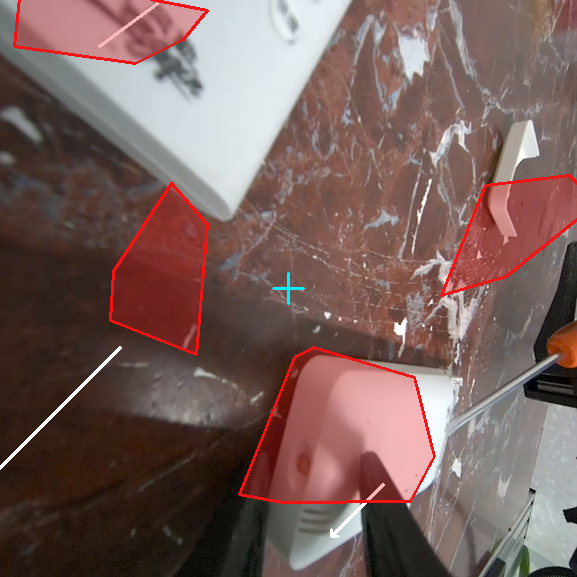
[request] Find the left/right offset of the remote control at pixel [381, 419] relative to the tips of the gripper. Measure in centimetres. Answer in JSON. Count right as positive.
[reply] {"right_cm": 2.3}
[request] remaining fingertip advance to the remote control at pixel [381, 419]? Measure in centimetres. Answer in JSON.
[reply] {"estimate_cm": 1.4}
